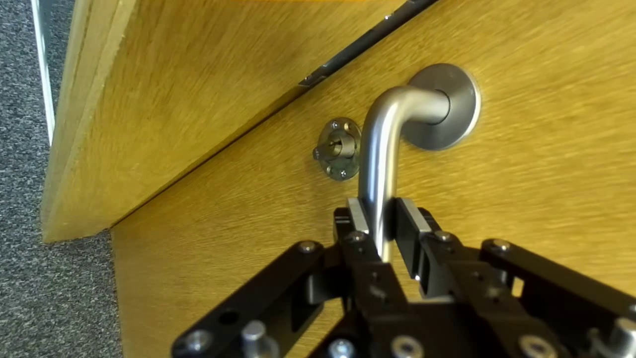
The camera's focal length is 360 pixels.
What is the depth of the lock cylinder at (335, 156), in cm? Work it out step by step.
True size ≈ 4.5 cm
Edges: (334, 179), (338, 117)
Size in the image = √((338 − 334)² + (179 − 117)²) = 62 px
Distance from the camera = focal length × true size / size in the image = 360 × 4.5 / 62 = 26.1 cm
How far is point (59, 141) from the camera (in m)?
0.383
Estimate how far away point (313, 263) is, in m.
0.111
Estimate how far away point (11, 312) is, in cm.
84.7
